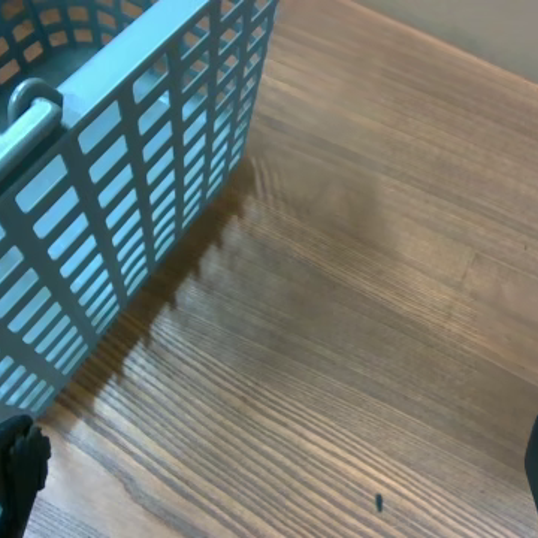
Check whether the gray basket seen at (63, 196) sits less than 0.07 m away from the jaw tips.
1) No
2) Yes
1
